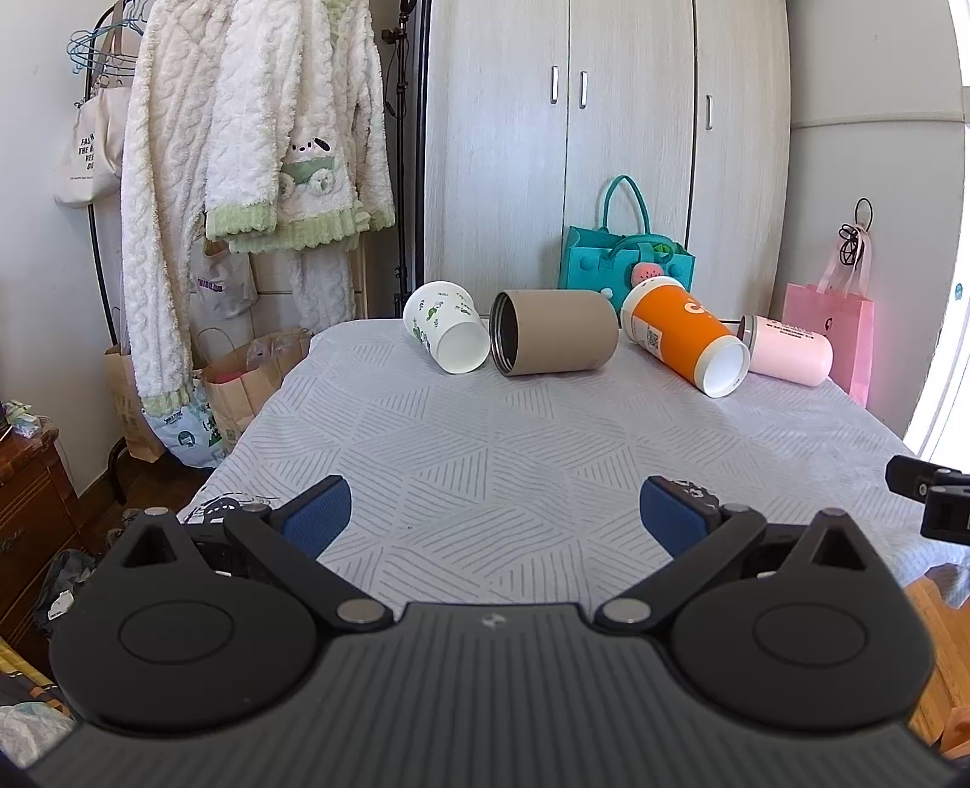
For the longest reach from an image edge to the pink tumbler, should the arm enter from the right or left edge?
(1) left
(2) right
Answer:
(1)
Would the pink bag located at (836, 313) appear on the left or right if this photo were shown unmirrored?
(1) left
(2) right
Answer:
(2)
Claim one: the white printed paper cup located at (442, 318) sits left of the pink tumbler. Claim two: the white printed paper cup located at (442, 318) sits right of the pink tumbler. Which claim is true, the first claim or the second claim?
(1) the second claim
(2) the first claim
Answer:
(2)
